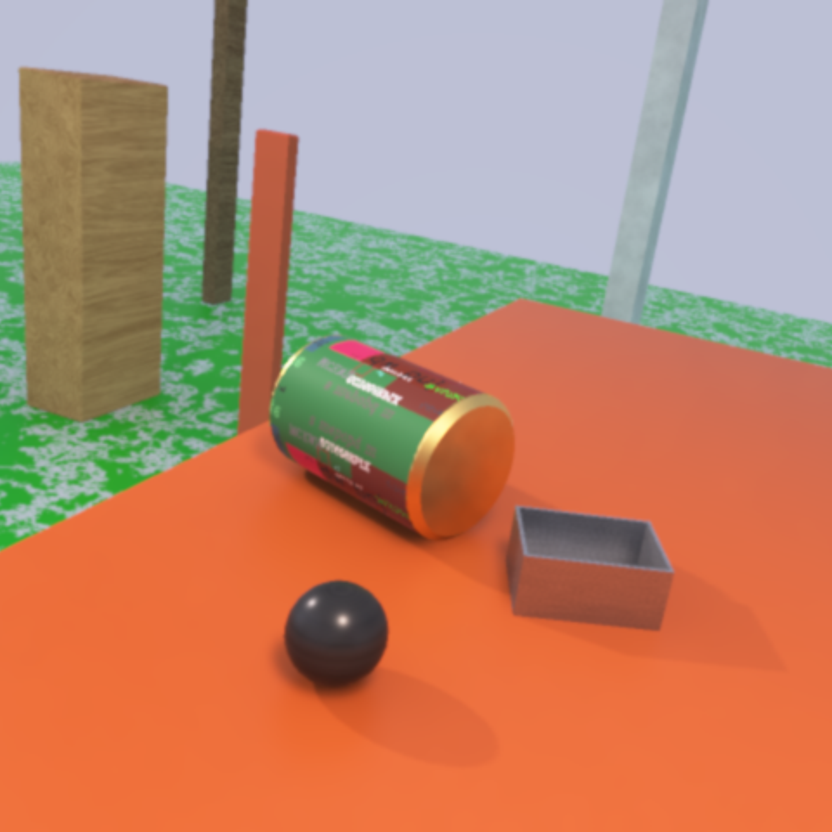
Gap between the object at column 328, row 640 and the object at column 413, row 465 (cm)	7.5 centimetres
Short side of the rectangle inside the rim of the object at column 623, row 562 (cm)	4.4 centimetres
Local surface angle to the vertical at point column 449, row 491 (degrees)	0°
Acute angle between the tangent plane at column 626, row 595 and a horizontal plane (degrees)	90°
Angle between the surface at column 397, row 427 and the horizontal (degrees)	56°
